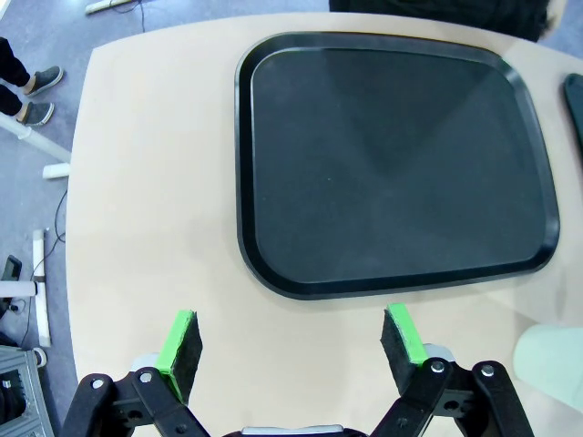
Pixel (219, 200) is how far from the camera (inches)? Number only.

11.5

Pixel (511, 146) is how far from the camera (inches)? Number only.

12.0

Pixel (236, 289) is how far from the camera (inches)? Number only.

11.1

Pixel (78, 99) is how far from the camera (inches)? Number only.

47.5

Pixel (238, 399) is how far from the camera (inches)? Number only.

10.5

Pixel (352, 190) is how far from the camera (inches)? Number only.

11.6

